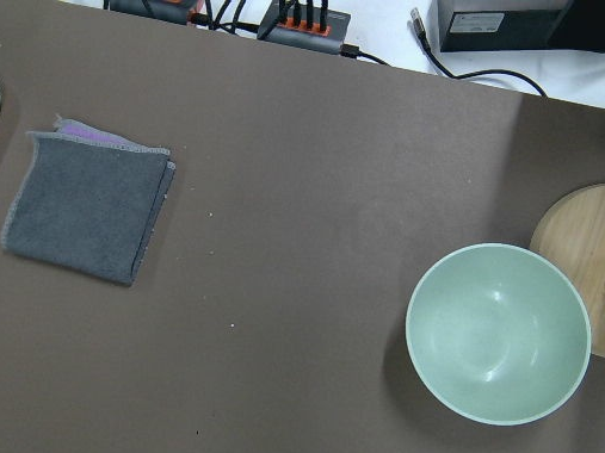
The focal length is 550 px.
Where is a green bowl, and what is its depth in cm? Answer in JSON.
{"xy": [498, 322], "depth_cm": 44.6}
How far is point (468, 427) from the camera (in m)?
0.445
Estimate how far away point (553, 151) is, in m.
0.489
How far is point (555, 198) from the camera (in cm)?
48.0
